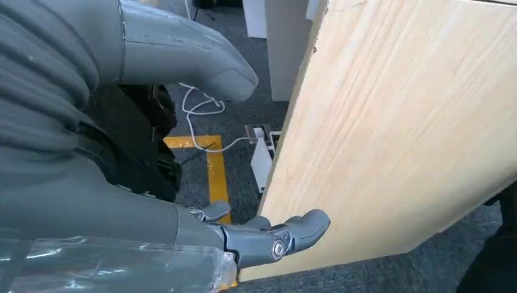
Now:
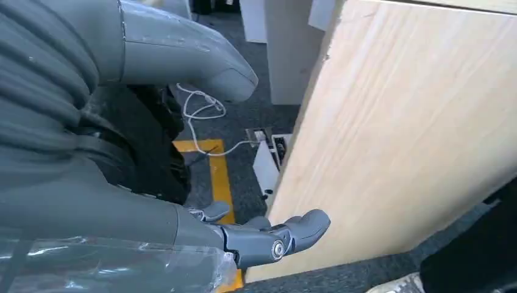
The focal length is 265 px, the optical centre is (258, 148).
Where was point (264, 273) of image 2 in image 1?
[259, 272]
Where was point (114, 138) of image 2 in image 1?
[96, 135]
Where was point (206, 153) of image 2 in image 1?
[203, 149]
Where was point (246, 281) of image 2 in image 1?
[240, 280]
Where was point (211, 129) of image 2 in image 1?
[210, 125]
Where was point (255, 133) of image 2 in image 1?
[254, 130]
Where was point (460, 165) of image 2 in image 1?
[461, 165]
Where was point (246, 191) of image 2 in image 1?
[243, 188]
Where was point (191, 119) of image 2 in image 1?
[189, 115]
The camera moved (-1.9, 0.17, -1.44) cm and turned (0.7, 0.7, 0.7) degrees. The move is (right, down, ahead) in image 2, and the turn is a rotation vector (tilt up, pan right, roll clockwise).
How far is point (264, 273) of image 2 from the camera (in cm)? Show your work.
In image 1: (259, 272)
Lens distortion: small
With the camera's turn undone = (259, 272) rotated by (-0.7, -0.7, -0.7) degrees = (257, 276)
Shift in x = 257 - 264 = -7 px, too small to triangulate
Depth by eye: about 68.4 cm
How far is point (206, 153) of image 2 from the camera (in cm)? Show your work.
In image 1: (203, 149)
Lens distortion: small
With the camera's turn undone = (203, 149) rotated by (-0.7, -0.7, -0.7) degrees = (200, 153)
Shift in x = 200 - 206 = -6 px, too small to triangulate
Depth by eye: about 98.7 cm
